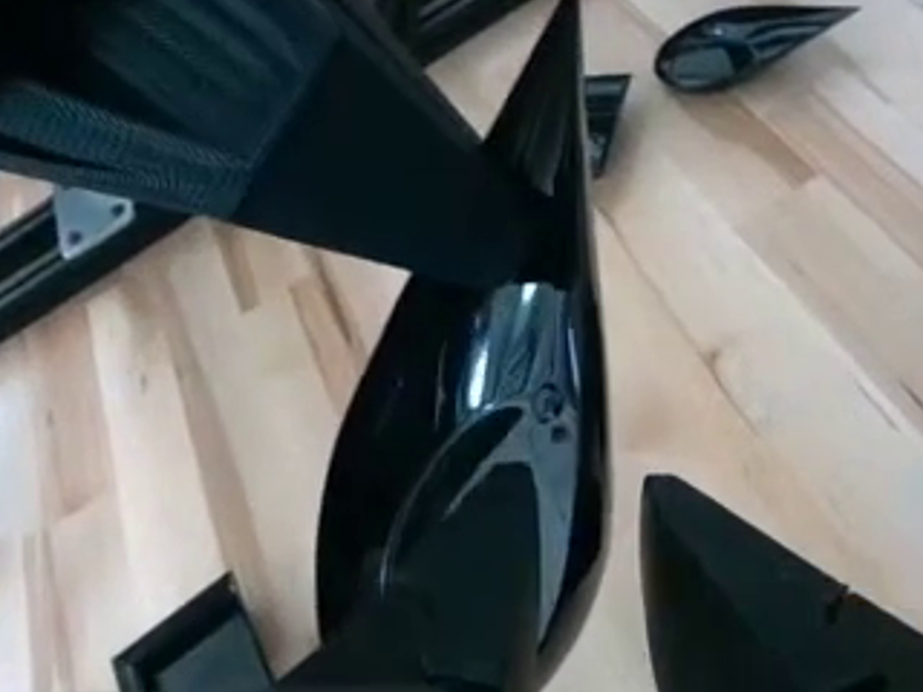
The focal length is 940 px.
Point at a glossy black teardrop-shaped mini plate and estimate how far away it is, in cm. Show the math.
Location: (722, 50)
Edge pixels: (662, 79), (809, 6)
Span in pixels = √((809 − 662)² + (79 − 6)²) = 164 px
Physical span ≈ 7.4 cm
Depth = focal length × physical span ÷ span in pixels = 940 × 7.4 ÷ 164 = 42.4 cm
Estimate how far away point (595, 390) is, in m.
0.116
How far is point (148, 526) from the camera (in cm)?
43.0
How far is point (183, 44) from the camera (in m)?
0.113
